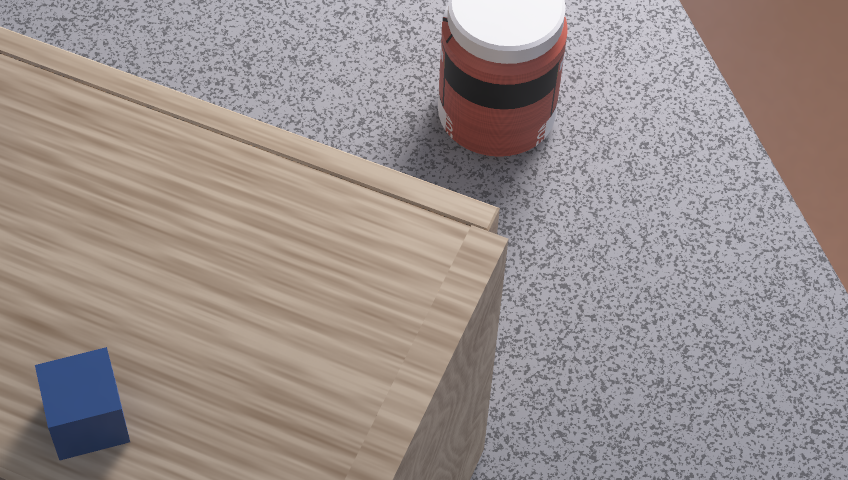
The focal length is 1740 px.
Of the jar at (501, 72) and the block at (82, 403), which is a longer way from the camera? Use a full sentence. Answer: Comparing how far the jar at (501, 72) and the block at (82, 403) are from the camera, the farther is the jar.
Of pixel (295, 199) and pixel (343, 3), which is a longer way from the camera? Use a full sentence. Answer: Comparing how far pixel (295, 199) and pixel (343, 3) are from the camera, the farther is pixel (343, 3).
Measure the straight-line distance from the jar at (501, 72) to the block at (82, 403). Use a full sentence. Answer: In the real scene, the jar at (501, 72) and the block at (82, 403) are separated by 37.6 centimeters, point to point.
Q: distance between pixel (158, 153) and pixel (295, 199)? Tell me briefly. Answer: The distance separating pixel (158, 153) and pixel (295, 199) is roughly 6.8 centimeters.
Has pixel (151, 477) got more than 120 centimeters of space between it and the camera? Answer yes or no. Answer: no
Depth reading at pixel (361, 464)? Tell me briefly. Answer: The z-distance from the camera to pixel (361, 464) is 70.8 centimeters.
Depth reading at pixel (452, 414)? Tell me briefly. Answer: The depth at pixel (452, 414) is 79.5 centimeters.
